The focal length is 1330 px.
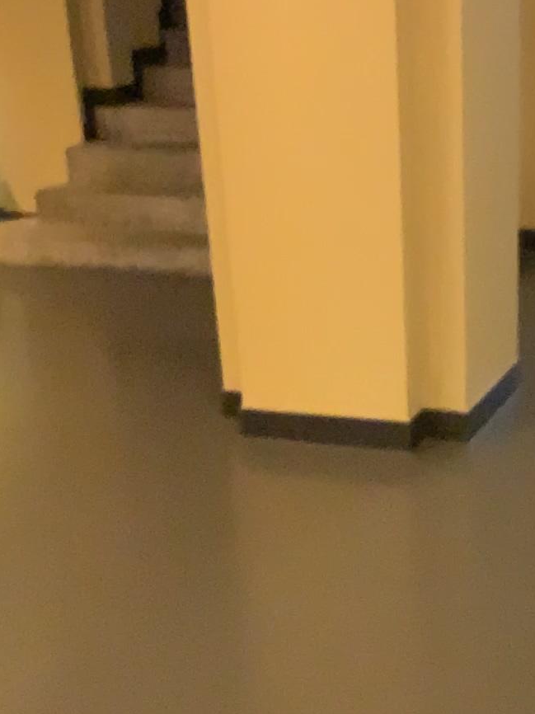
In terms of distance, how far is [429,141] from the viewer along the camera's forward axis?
12.1ft

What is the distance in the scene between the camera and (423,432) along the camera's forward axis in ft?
12.8

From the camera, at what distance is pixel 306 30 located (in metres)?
3.62

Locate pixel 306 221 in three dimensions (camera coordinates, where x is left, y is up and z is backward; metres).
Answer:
(-0.11, 0.37, -3.77)

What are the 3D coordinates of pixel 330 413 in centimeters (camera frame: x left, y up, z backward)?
(-19, -17, -394)

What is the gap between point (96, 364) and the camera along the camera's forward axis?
16.1 feet

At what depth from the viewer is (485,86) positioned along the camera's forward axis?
12.6ft

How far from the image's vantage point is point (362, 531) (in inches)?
131

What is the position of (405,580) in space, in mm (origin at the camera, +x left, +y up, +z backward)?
(-317, -514, -3042)

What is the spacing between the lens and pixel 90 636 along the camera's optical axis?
2904 mm

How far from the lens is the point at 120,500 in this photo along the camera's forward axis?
143 inches

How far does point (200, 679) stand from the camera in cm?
269
